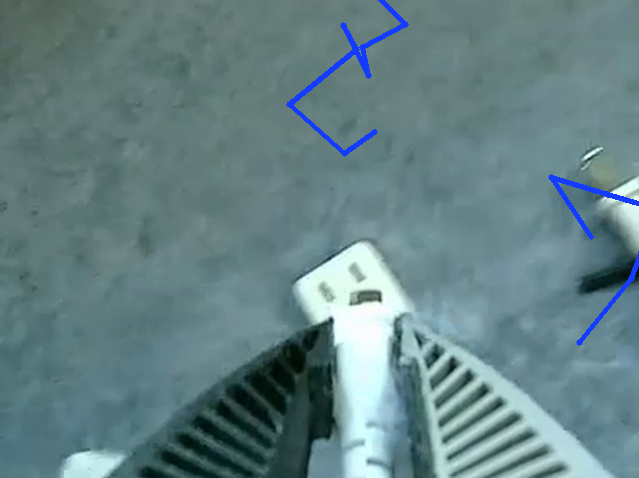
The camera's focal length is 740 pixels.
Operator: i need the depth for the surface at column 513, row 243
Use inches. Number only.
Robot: 10
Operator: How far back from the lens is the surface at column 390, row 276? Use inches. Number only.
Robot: 10
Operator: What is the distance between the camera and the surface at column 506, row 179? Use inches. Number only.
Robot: 10
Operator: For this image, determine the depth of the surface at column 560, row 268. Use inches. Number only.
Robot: 10
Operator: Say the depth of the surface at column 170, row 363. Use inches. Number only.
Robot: 11
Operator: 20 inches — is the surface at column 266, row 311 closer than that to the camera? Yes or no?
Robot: Yes
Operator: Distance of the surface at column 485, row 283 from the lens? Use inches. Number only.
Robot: 10
